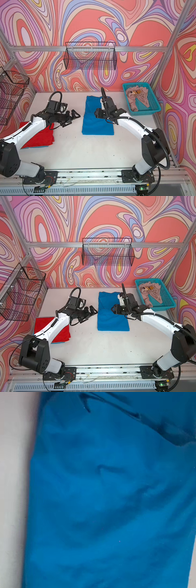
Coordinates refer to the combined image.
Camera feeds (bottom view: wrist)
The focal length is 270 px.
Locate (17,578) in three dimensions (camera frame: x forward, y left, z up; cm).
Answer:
(22.1, 6.7, -6.9)

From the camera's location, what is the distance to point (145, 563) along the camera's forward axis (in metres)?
0.31

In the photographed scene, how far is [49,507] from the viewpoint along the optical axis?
0.23 m

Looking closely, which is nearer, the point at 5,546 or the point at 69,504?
the point at 5,546

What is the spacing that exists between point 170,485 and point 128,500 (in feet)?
0.23

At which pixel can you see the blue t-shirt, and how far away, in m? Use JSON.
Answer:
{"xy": [114, 511], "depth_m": 0.284}

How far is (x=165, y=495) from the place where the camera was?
33.4 centimetres

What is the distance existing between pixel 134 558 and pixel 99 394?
0.529 feet

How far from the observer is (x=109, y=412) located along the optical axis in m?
0.27

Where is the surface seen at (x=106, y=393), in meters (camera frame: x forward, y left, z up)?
(0.266, -0.009, 0.082)

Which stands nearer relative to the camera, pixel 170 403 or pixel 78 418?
pixel 78 418

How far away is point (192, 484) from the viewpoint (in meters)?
0.35

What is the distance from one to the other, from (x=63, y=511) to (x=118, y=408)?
112 millimetres

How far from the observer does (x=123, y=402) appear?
28.2 centimetres

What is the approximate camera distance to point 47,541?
223 millimetres

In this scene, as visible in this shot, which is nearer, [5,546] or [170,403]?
[5,546]

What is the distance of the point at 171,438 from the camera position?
0.33 meters

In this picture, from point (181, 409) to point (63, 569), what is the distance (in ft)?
0.78
